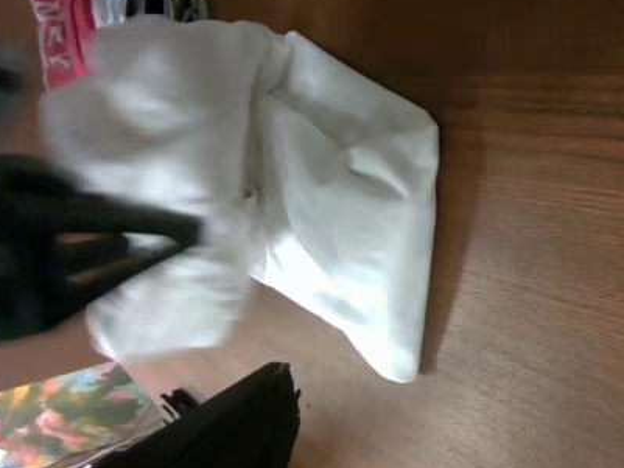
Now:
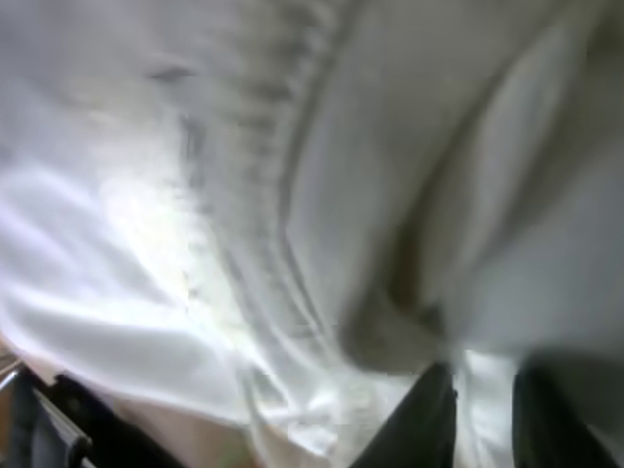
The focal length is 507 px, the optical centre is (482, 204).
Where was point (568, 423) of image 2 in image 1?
on the gripper
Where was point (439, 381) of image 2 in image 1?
on the gripper
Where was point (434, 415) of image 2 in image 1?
on the gripper
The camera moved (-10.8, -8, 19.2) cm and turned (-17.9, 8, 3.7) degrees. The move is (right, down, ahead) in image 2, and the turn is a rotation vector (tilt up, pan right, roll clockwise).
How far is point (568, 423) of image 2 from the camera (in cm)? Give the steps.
Match in image 1: it moves with the camera, so can't triangulate
Estimated depth ≈ 6.9 cm
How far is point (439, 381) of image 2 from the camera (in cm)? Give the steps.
Match in image 1: it moves with the camera, so can't triangulate
Estimated depth ≈ 8.3 cm
